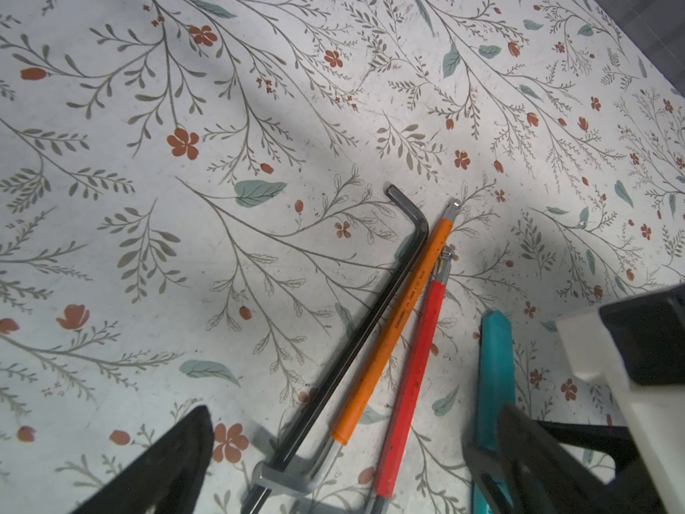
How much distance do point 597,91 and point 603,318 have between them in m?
0.338

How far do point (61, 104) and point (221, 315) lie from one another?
142 mm

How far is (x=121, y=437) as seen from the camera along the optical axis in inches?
5.80

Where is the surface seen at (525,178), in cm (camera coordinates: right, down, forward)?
(16.9, -6.8, 26.0)

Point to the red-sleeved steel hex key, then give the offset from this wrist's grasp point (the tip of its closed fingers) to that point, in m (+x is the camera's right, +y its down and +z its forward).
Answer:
(412, 373), offset (0.043, 0.020, 0.093)

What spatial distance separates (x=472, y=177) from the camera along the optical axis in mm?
243

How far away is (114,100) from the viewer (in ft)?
0.577

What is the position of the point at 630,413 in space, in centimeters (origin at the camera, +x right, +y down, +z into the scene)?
(11.3, 5.7, 10.9)

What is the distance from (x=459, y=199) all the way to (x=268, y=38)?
0.606ft

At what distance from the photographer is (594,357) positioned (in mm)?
121

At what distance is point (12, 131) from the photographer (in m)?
0.159

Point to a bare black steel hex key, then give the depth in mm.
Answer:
(369,320), 187 mm

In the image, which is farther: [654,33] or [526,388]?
[654,33]

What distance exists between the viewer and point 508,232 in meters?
0.243

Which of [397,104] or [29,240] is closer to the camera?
[29,240]

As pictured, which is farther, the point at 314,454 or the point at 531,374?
the point at 531,374

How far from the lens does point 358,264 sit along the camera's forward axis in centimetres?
20.0

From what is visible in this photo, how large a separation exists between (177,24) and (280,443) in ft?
0.838

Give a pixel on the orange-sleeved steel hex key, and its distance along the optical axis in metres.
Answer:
(396, 320), 0.190 metres

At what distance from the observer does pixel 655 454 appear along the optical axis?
10.2 centimetres
